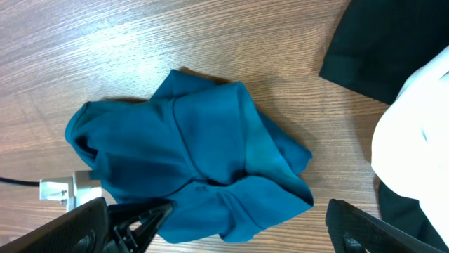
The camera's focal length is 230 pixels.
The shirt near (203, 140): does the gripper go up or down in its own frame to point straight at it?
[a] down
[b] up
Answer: a
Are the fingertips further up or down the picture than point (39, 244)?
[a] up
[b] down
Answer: a
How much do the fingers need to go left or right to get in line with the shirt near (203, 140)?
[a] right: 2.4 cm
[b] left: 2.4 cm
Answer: b
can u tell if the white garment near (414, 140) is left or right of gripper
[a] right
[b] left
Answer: a
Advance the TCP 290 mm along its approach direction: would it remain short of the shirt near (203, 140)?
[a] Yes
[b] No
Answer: b
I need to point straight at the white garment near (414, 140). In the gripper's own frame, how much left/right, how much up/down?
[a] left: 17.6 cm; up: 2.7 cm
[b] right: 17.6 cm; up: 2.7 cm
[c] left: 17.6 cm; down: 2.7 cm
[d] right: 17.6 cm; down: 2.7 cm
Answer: d
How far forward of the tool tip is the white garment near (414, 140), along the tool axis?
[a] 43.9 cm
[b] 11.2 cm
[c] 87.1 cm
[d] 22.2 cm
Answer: b
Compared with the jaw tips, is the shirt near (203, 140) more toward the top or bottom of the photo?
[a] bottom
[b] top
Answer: b
